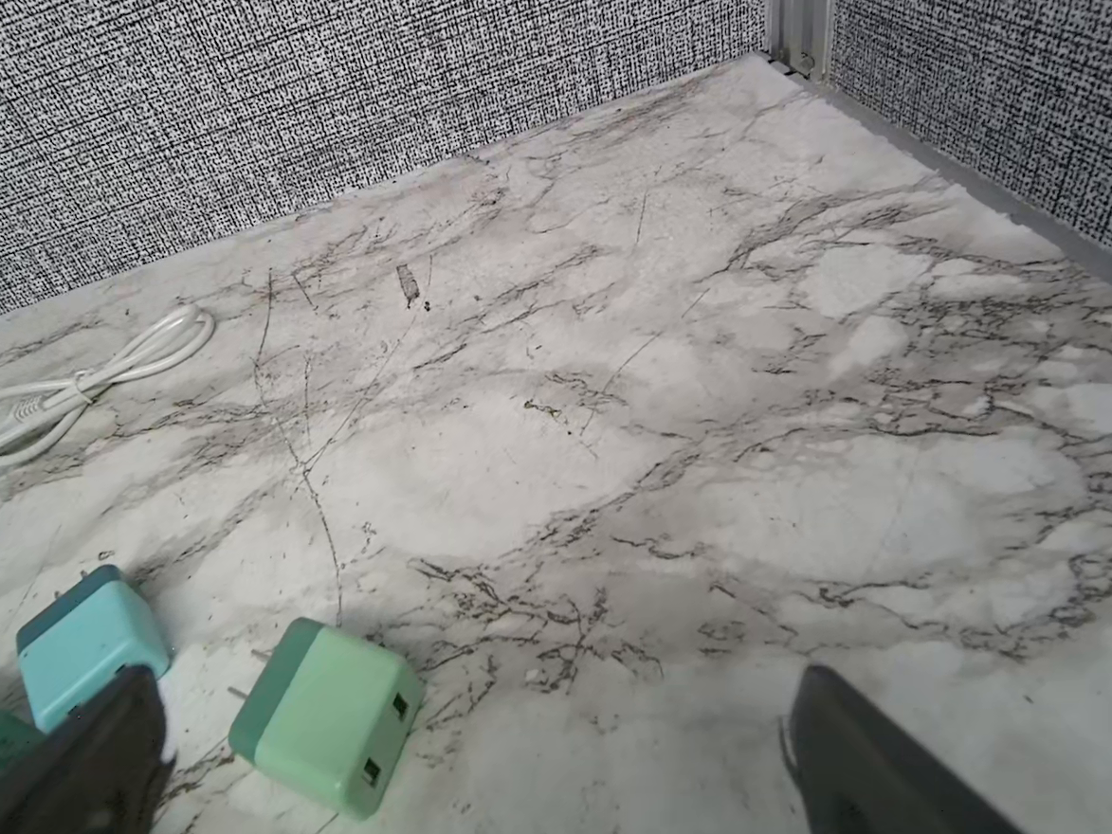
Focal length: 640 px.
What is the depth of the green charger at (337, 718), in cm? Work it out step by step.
Physical size ≈ 5.0 cm
Edges: (259, 679), (401, 750)
Apparent size = √((401 - 259)² + (750 - 679)²) = 159 px
Depth = focal length · physical size / apparent size = 640 · 5.0 / 159 = 20.1 cm
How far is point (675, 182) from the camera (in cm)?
39.3
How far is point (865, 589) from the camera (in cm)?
20.0
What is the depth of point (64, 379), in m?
0.39
